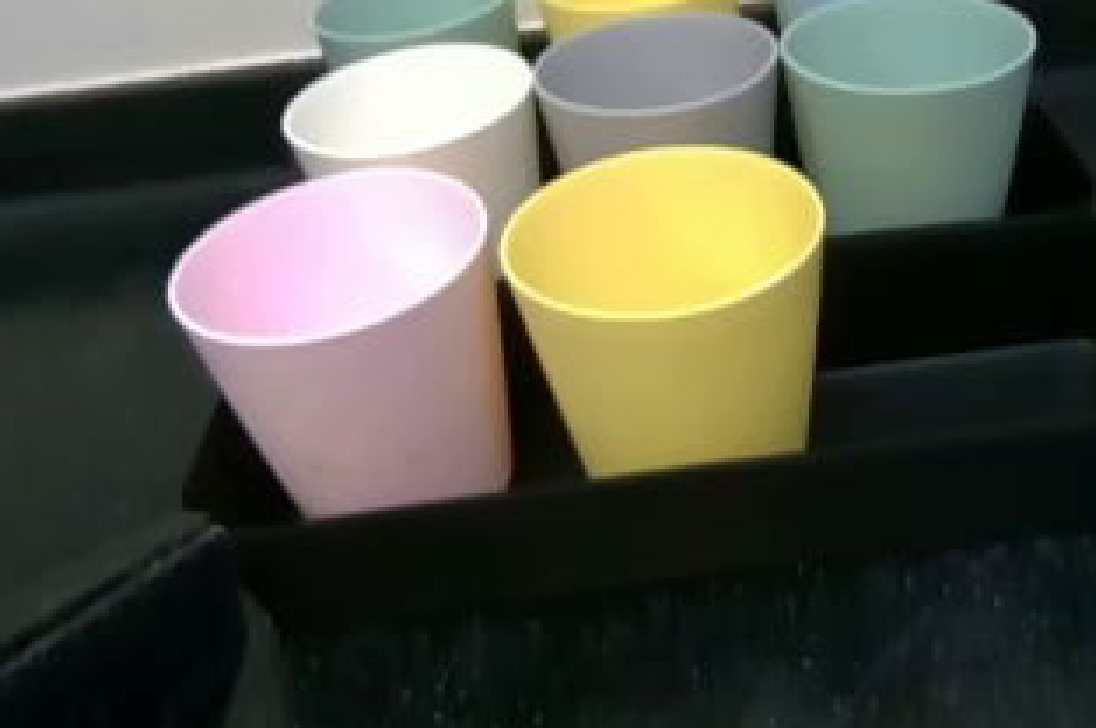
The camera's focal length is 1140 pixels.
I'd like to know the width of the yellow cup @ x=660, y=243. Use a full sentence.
The real width of the yellow cup @ x=660, y=243 is roughly 6.4 cm.
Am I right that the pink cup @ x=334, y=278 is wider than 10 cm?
No.
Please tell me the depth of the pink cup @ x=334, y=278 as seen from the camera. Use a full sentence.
The z-distance from the camera to the pink cup @ x=334, y=278 is 29.8 cm.
